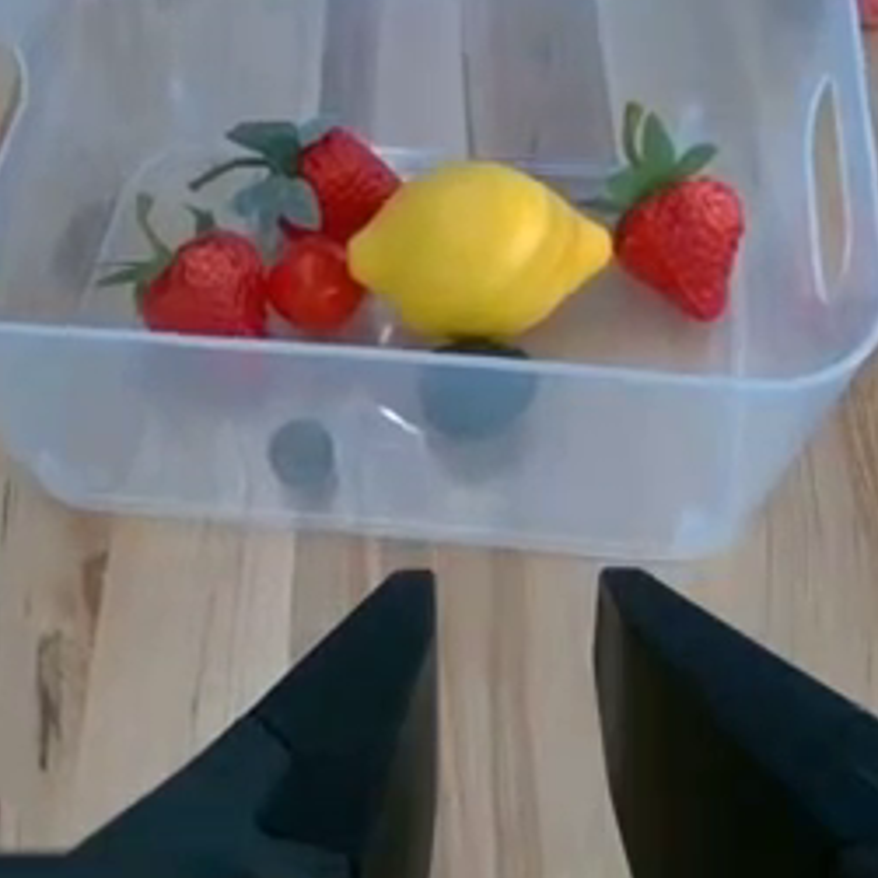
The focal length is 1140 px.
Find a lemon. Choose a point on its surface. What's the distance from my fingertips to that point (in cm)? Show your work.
Where the fingertips would meet: at (535, 619), depth ≈ 10.9 cm
Lemon: at (477, 250), depth ≈ 26.7 cm
Ahead = object depth - fingertip depth = 26.7 - 10.9 = 15.8 cm
Right of the fingertips ≈ 0.2 cm
Down from the fingertips ≈ -5.9 cm
Distance = sqrt(ahead^2 + right^2 + down^2) = sqrt(15.8^2 + 0.2^2 + (-5.9)^2) = 16.9 cm
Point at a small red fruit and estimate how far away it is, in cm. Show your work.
Location: (313, 285)
Edges: (278, 260), (354, 310)
Size in pixels = sqrt((354 - 278)^2 + (310 - 260)^2) = 91 px
True size ≈ 2.3 cm
Distance from the camera = focal length * true size / size in pixels = 1140 * 2.3 / 91 = 28.8 cm
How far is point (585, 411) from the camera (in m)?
0.212
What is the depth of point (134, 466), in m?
0.253
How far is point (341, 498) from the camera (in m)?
0.256
